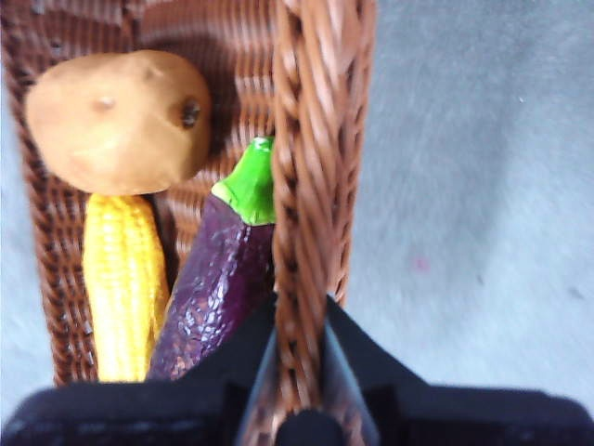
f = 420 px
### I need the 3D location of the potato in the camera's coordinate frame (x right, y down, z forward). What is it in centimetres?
(-7.0, -3.7, 15.9)

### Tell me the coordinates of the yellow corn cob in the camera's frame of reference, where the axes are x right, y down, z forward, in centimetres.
(-8.9, 1.6, 20.7)

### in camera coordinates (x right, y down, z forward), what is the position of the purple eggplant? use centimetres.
(-2.7, 2.0, 14.4)

